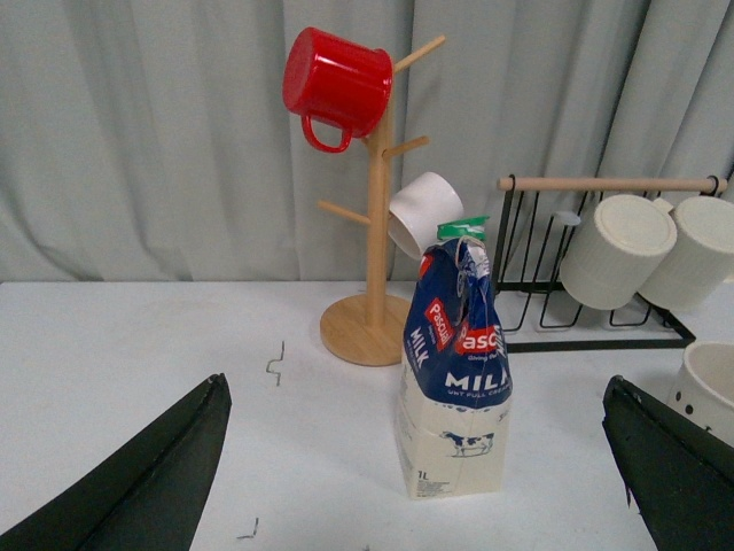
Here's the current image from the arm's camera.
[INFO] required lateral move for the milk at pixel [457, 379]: Right
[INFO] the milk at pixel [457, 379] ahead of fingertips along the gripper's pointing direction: 0.136 m
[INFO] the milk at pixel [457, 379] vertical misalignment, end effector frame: Down 0.122 m
